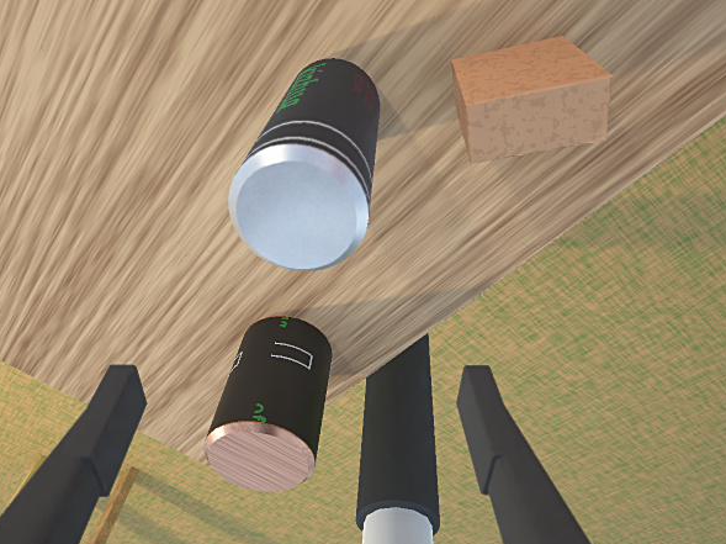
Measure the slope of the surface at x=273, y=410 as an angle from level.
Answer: 90 deg
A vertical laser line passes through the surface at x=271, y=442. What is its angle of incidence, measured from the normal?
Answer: 1 deg
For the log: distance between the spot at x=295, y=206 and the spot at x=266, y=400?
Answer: 174 mm
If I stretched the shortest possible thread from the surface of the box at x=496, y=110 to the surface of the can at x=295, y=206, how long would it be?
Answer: 41 mm
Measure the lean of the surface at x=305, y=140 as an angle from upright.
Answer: 1 deg
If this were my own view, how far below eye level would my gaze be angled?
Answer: 55 deg
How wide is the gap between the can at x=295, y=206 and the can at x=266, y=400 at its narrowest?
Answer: 136 mm
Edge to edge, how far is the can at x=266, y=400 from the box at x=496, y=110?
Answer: 187 mm
